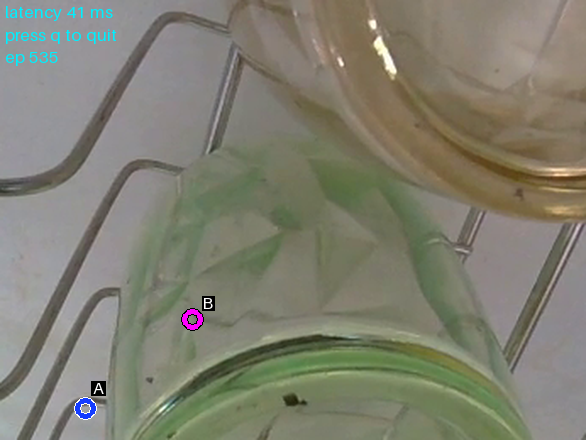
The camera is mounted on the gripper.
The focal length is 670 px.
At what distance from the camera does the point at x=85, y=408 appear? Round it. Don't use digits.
nineteen centimetres

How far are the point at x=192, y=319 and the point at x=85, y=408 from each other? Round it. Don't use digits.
twelve centimetres

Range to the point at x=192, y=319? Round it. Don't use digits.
nine centimetres

